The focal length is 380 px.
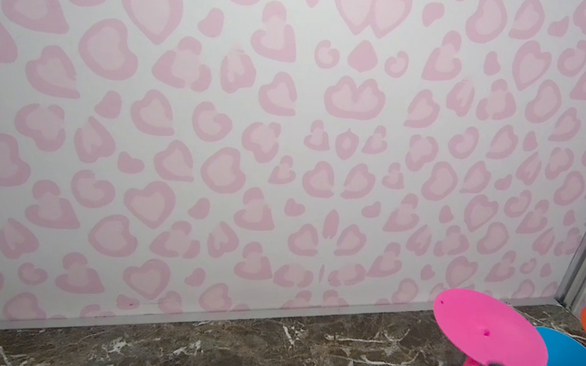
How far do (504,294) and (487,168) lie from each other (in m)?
0.318

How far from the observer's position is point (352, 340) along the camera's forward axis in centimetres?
66.1

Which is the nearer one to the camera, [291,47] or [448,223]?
[291,47]

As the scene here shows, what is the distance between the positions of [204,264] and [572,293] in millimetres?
816

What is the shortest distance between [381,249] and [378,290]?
0.092 meters

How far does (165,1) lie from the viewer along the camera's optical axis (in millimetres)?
482

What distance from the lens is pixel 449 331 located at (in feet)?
0.899

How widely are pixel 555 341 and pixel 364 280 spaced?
1.040ft

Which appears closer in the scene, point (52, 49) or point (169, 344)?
point (52, 49)

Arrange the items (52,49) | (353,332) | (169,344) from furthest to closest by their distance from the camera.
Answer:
(353,332), (169,344), (52,49)

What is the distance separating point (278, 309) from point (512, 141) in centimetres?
51.4

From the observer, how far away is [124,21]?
479 millimetres

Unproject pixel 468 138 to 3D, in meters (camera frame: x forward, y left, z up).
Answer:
(0.669, -0.309, 0.075)

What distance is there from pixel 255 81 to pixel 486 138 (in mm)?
426

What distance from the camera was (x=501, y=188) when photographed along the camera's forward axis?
732 millimetres

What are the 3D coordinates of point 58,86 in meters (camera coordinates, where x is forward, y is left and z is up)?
(0.490, 0.307, 0.119)

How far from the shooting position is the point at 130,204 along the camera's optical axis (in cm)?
57.8

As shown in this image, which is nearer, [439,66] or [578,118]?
[439,66]

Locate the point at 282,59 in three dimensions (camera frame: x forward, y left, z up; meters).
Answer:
(0.545, 0.016, 0.169)

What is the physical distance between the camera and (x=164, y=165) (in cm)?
56.6

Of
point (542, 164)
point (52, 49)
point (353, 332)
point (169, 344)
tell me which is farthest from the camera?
point (542, 164)

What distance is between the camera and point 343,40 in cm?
55.5

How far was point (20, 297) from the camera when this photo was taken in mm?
598
